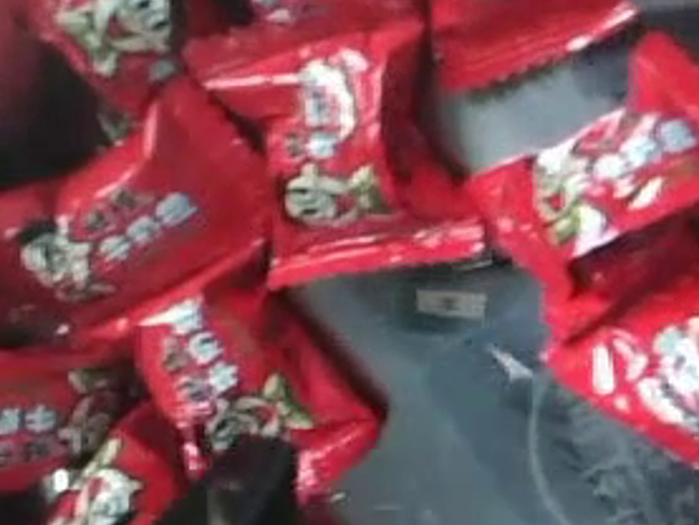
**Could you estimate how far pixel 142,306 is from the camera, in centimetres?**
Roughly 18.2 centimetres from the viewpoint.

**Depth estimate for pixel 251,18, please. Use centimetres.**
The depth is 17.2 centimetres.

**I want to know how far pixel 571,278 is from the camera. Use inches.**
The depth is 6.4 inches.

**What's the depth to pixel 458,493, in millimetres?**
Maybe 186 millimetres.

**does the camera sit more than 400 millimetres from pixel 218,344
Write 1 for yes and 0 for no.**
0

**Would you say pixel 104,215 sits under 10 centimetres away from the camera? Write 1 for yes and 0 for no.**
0

